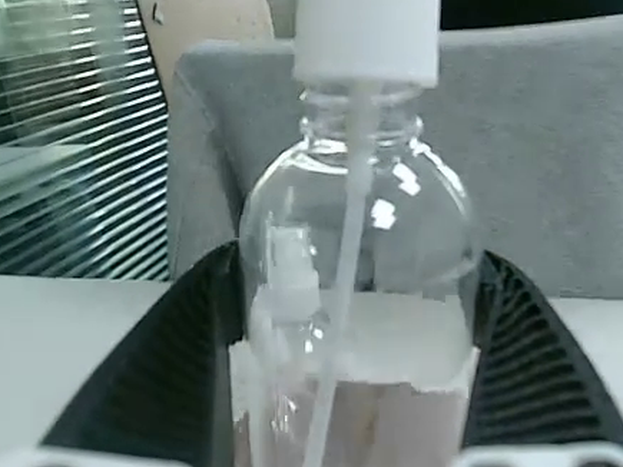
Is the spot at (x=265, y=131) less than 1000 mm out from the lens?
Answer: yes
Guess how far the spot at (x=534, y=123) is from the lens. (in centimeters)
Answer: 38.4 cm
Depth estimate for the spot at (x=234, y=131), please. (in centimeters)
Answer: 48.8 cm
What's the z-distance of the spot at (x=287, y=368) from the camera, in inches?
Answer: 4.8 in
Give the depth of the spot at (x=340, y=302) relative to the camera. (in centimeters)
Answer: 11.4 cm
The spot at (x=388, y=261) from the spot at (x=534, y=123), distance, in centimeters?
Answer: 30.8 cm
